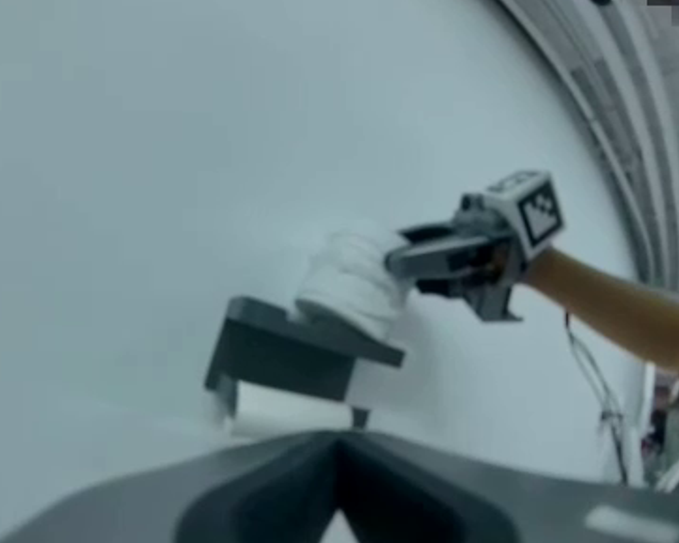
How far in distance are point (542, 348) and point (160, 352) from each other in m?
0.82

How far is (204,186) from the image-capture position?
0.29 meters

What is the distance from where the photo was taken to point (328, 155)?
0.38m

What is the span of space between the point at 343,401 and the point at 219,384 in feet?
0.53

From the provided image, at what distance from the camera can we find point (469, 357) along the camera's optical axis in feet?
1.56

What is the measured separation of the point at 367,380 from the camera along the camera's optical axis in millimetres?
365

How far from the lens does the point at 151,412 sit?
0.767 ft

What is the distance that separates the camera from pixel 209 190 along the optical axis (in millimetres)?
295

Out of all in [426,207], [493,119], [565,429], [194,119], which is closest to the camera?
[194,119]

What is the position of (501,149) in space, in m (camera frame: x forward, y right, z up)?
(0.636, 0.406, 0.312)

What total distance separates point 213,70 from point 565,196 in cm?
112.9

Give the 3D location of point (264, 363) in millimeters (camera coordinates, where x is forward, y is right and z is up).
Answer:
(291, -81, -100)

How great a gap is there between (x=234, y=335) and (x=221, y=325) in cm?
1.8

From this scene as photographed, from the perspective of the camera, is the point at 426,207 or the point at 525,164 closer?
the point at 426,207

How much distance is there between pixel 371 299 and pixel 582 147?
1.70 m

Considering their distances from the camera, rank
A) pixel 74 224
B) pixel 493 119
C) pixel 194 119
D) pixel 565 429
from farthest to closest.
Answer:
1. pixel 565 429
2. pixel 493 119
3. pixel 194 119
4. pixel 74 224

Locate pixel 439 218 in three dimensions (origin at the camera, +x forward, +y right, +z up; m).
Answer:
(0.473, 0.172, 0.092)

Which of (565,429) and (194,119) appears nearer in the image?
(194,119)

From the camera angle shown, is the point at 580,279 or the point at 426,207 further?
the point at 426,207

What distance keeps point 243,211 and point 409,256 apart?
7.48 inches

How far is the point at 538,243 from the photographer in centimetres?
24.4

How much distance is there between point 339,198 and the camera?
1.241 ft

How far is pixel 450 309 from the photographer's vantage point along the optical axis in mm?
461
